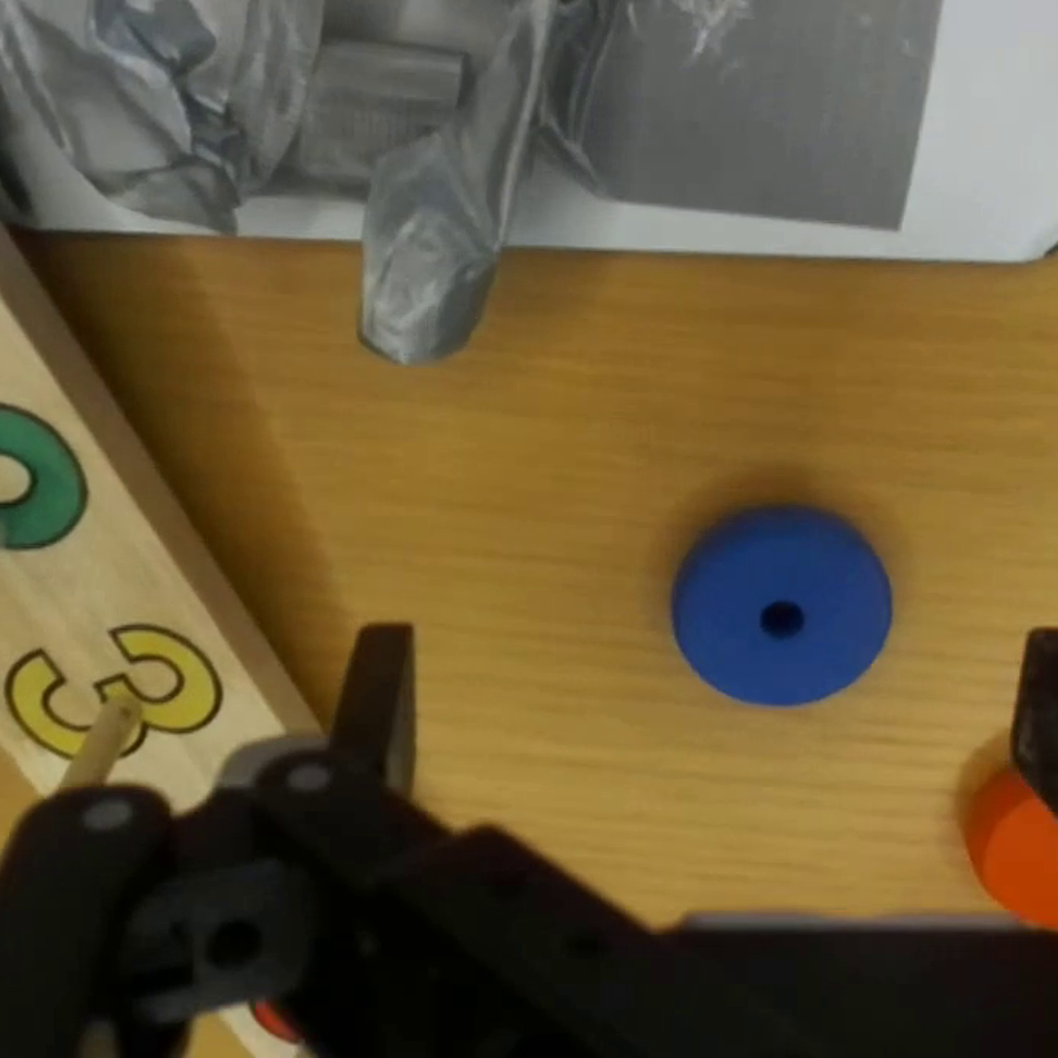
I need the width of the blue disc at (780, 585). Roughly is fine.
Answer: 4 centimetres
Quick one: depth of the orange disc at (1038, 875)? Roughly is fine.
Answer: 21 centimetres
